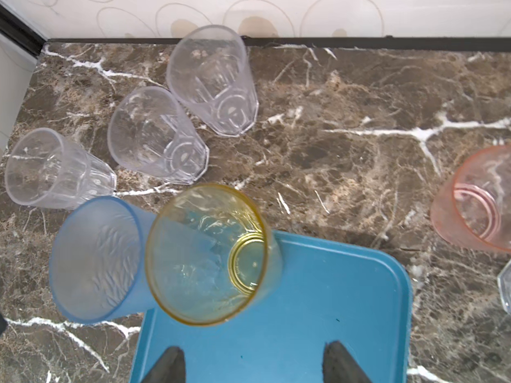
Do you disagree or agree: the gripper isn't to the left of the frosted blue tumbler in the wrist camera image. -> agree
To get farther from the frosted blue tumbler, which way should the gripper slide sideways in the camera's view, right or left? -> right
